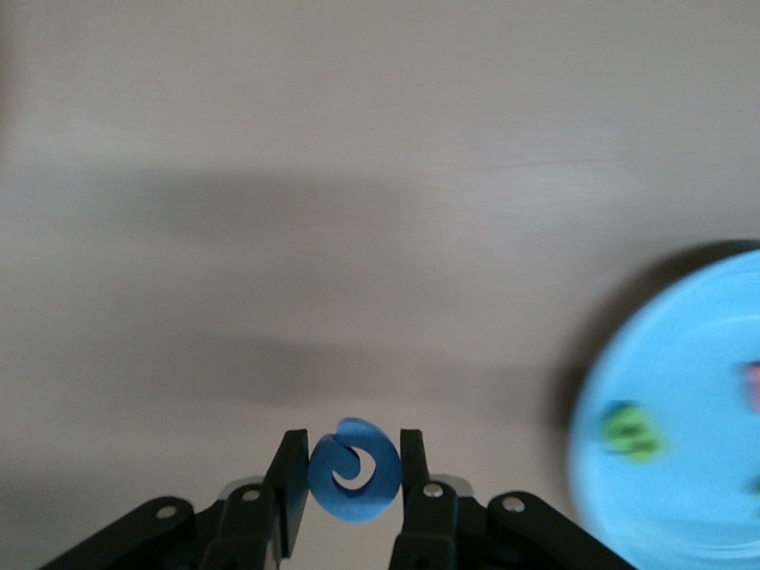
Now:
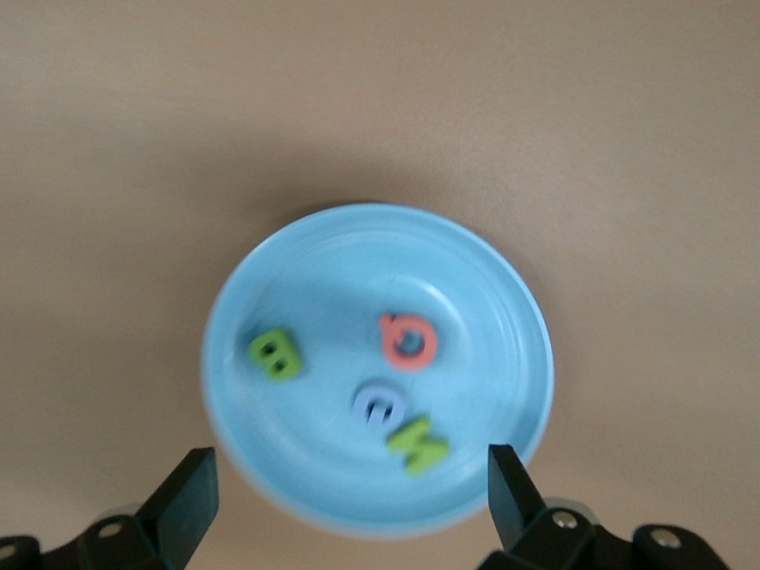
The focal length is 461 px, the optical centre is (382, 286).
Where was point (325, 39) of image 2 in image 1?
[658, 70]
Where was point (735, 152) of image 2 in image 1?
out of view
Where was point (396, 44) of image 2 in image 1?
[743, 59]
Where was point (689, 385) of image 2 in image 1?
out of view
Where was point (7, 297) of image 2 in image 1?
hidden
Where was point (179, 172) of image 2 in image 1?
[495, 254]
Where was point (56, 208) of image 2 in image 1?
[346, 325]
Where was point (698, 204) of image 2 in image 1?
out of view
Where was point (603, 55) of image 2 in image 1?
out of view
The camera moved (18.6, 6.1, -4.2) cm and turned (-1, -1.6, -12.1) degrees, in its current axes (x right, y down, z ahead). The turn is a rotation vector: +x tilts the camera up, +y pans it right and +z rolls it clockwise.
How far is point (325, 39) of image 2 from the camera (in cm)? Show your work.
In image 1: (658, 70)
Lens distortion: small
Without the rotation = (658, 70) rotated by (1, 1.6, 12.1) degrees = (719, 122)
Parallax in x = 719 - 325 = 394 px
Pixels from centre = 719 - 382 = 337 px
Depth = (focal length * move right - pixels from centre * move ahead) / parallax = (461 * 18.6 - 337 * (-4.2)) / 394 = (8574.6 - (-1415.4)) / 394 = 9990 / 394 = 25.4 cm
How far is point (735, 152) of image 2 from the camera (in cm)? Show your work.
In image 1: out of view, so can't triangulate
Depth by eye ≈ 24.5 cm
